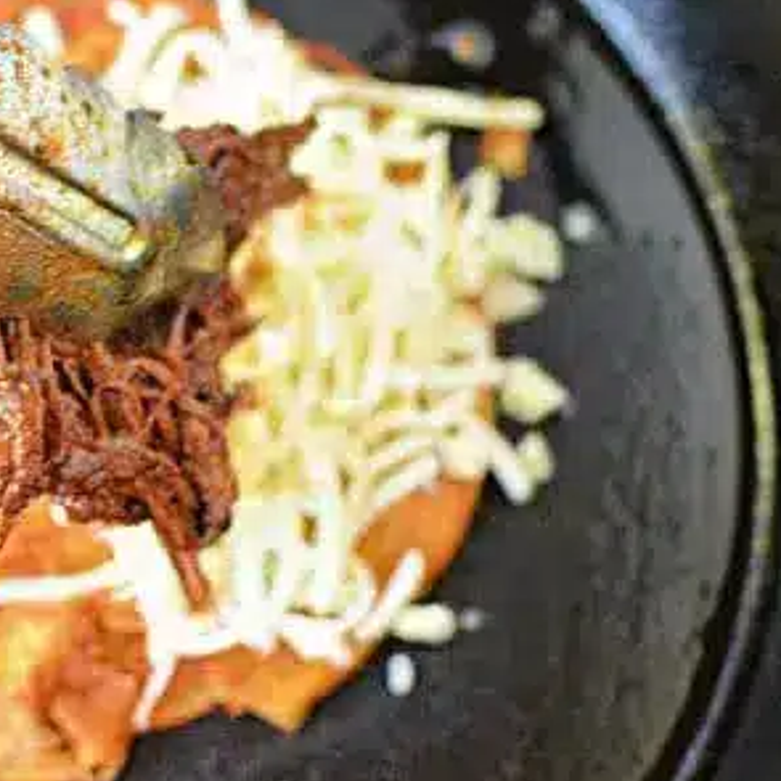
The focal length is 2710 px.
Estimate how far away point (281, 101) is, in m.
0.423
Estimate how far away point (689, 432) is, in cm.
41.8
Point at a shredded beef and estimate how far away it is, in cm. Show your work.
Location: (120, 385)
Opposite edges: (3, 538), (305, 125)
Apparent span = sqrt((305 - 3)^2 + (538 - 125)^2) = 512 px
Physical span: about 7.0 cm
Distance = focal length * physical span / apparent span = 2710 * 7.0 / 512 = 37.1 cm
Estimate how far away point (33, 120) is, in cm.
31.0
